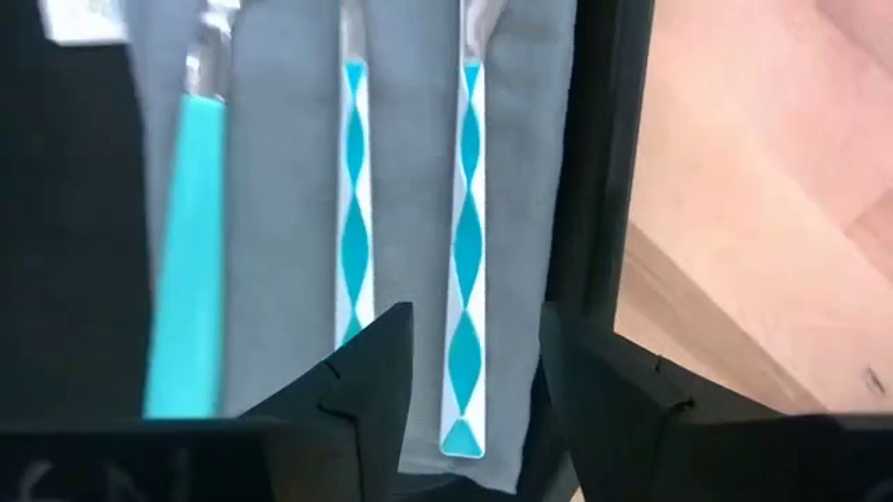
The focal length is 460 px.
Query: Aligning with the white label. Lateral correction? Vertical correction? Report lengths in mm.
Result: Left by 121 mm, up by 73 mm
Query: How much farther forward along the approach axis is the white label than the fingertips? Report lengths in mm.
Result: Around 56 mm
